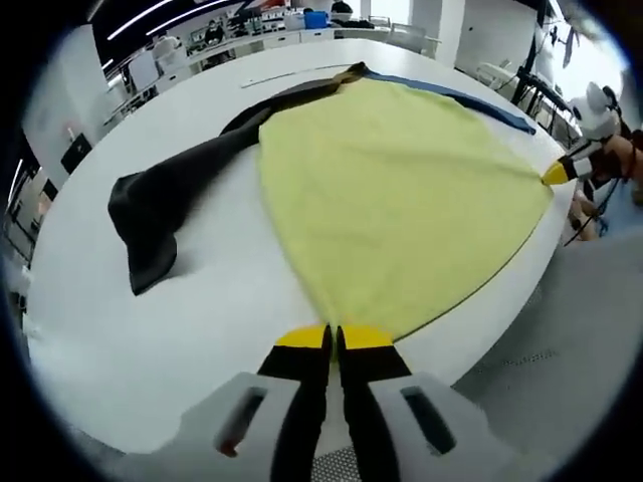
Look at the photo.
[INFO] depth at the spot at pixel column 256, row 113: 0.24m
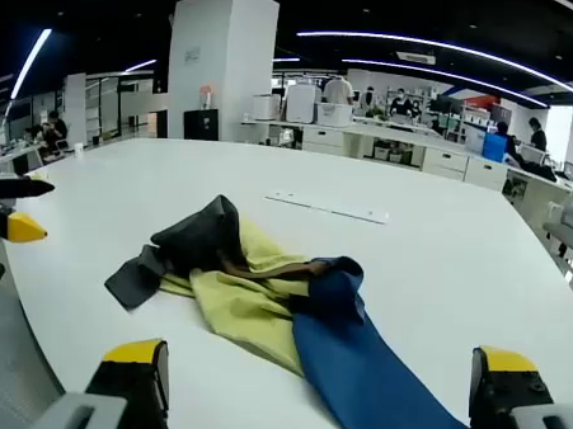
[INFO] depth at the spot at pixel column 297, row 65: 5.49m
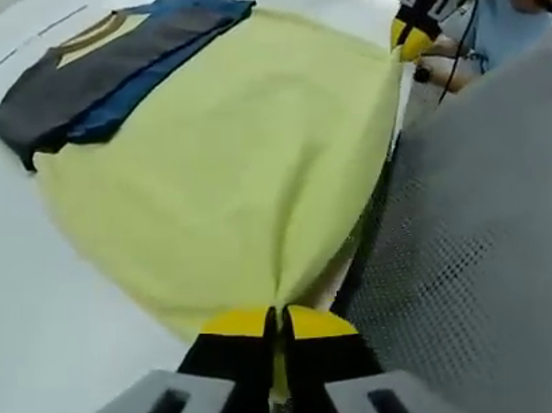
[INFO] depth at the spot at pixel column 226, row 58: 0.25m
